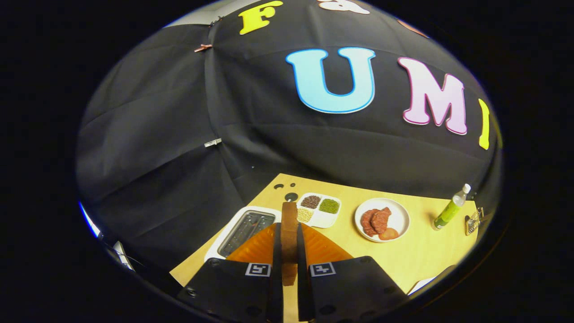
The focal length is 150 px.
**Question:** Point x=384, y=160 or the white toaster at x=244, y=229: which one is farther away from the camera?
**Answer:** point x=384, y=160

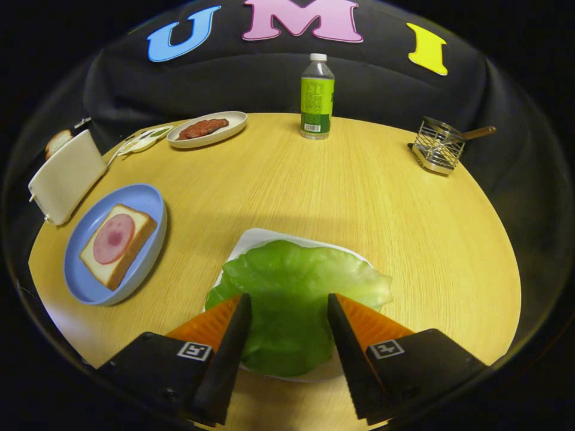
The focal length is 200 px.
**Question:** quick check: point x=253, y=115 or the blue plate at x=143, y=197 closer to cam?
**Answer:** blue plate at x=143, y=197

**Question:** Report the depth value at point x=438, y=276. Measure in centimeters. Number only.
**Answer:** 15.4

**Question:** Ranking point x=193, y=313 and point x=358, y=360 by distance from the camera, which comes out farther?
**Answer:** point x=193, y=313

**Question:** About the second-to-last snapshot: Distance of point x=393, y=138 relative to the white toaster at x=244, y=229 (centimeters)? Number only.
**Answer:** 58.7

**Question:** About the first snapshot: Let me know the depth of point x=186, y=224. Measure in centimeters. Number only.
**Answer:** 60.0

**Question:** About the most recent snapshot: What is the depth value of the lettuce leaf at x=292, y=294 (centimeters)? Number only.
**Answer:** 13.5

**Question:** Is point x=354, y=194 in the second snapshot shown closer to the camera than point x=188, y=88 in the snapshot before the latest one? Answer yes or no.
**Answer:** yes

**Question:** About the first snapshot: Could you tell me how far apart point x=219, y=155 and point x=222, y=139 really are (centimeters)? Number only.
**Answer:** 11.1

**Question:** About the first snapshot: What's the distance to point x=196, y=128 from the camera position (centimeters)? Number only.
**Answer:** 61.3

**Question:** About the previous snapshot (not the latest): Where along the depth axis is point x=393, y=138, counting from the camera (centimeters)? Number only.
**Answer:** 44.9

